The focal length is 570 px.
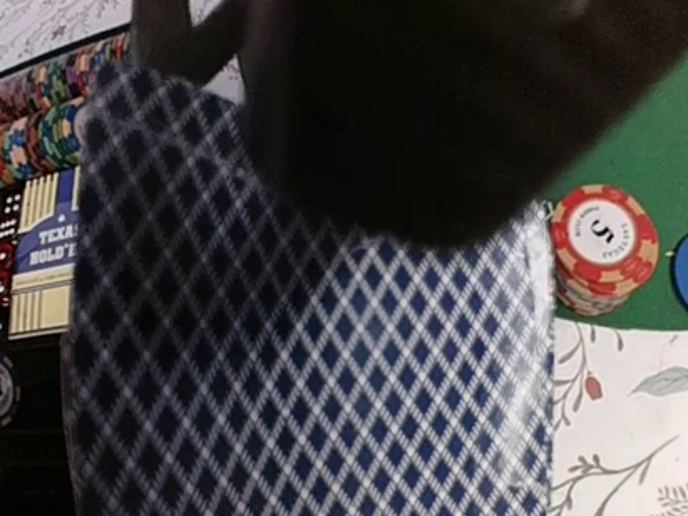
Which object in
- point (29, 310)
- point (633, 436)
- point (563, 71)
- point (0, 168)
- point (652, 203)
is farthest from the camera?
point (0, 168)

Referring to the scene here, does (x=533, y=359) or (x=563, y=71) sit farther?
(x=533, y=359)

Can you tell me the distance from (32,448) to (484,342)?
0.266 metres

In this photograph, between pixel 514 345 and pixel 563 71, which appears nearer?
pixel 563 71

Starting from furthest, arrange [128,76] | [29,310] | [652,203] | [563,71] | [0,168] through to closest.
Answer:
1. [0,168]
2. [29,310]
3. [652,203]
4. [128,76]
5. [563,71]

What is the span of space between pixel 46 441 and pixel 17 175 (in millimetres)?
153

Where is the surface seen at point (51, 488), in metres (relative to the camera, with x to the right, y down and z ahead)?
(-0.147, 0.113, 0.244)

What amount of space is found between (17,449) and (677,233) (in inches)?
13.47

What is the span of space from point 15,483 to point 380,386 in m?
0.278

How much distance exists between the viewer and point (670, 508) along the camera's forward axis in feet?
0.633

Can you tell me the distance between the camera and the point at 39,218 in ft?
0.919

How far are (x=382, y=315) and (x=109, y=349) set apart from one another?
0.093 feet

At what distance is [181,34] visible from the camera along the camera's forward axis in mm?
110

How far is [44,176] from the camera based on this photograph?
0.985 feet

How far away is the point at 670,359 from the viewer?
0.217 meters

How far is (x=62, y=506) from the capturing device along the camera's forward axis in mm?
233

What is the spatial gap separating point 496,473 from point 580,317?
187 mm

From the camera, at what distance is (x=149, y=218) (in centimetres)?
5.1

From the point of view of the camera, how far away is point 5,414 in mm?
253

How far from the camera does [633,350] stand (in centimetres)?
22.2

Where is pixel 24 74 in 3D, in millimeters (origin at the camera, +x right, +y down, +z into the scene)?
(-202, -115, 309)

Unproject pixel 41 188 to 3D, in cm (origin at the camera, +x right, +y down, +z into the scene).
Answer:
(-16.9, -3.9, 28.7)
